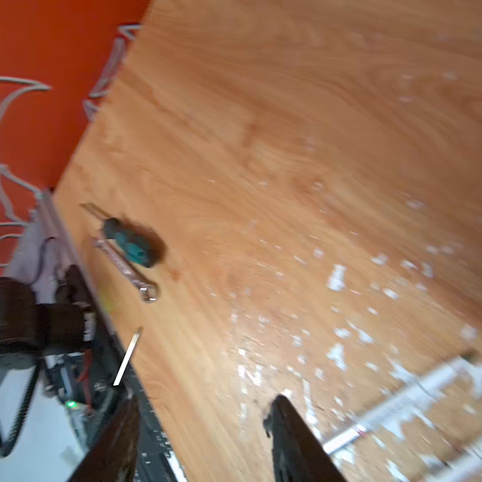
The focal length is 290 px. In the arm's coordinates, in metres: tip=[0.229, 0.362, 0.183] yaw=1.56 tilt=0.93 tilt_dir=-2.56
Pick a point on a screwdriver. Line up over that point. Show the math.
Screwdriver: pixel (131, 242)
Where the gripper would land: (331, 362)
Offset right in the picture ≈ -0.207 m
Offset up in the picture ≈ 0.120 m
Picture right, in the arm's axes = (cos(yaw), sin(yaw)) = (cos(1.56), sin(1.56)) = (0.011, 1.000)
Picture up, in the arm's axes = (-sin(yaw), cos(yaw)) = (-1.000, 0.011)
Move = offset right × picture right + offset up × picture up = -0.207 × (0.011, 1.000) + 0.120 × (-1.000, 0.011) = (-0.122, -0.206) m
Target = tip + move = (0.229, 0.362) + (-0.122, -0.206) = (0.107, 0.156) m
Distance to move = √((-0.122)² + (-0.206)²) = 0.239 m
Lined up already (within 0.02 m)? 0.239 ≥ 0.02, so no
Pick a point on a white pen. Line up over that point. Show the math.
White pen: pixel (443, 374)
Where the gripper would land: (331, 362)
Offset right in the picture ≈ 0.068 m
Offset up in the picture ≈ -0.003 m
Picture right, in the arm's axes = (cos(yaw), sin(yaw)) = (cos(1.56), sin(1.56)) = (0.011, 1.000)
Picture up, in the arm's axes = (-sin(yaw), cos(yaw)) = (-1.000, 0.011)
Move = offset right × picture right + offset up × picture up = 0.068 × (0.011, 1.000) + (-0.003) × (-1.000, 0.011) = (0.004, 0.068) m
Target = tip + move = (0.229, 0.362) + (0.004, 0.068) = (0.233, 0.430) m
Distance to move = √(0.004² + 0.068²) = 0.068 m
Lined up already (within 0.02 m)? 0.068 ≥ 0.02, so no
